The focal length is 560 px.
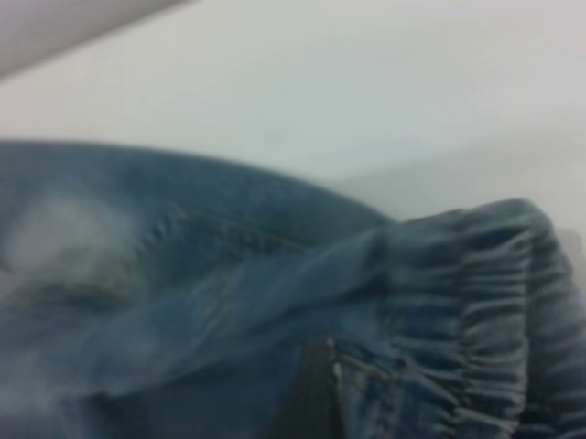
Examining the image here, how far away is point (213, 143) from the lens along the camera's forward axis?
1.044 feet

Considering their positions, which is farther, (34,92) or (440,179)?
(34,92)

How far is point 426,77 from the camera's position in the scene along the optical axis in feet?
0.836

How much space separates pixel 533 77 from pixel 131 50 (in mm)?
263

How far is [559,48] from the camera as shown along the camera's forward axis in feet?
0.740

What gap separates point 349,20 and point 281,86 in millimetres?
48

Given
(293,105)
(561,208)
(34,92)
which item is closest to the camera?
(561,208)

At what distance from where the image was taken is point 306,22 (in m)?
0.301

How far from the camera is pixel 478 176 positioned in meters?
0.232

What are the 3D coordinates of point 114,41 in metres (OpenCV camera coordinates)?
(-0.122, -0.130, 0.397)

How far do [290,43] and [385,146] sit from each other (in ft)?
0.293

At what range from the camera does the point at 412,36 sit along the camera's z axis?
264mm

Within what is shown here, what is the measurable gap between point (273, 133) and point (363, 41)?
0.065 m

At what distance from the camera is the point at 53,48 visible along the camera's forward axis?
45.7 cm

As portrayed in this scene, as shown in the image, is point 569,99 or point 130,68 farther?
point 130,68

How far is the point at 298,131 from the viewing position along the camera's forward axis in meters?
0.287

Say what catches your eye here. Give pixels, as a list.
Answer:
- ruffled band (476, 329)

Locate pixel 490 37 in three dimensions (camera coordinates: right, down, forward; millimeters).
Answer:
(87, -81, 243)
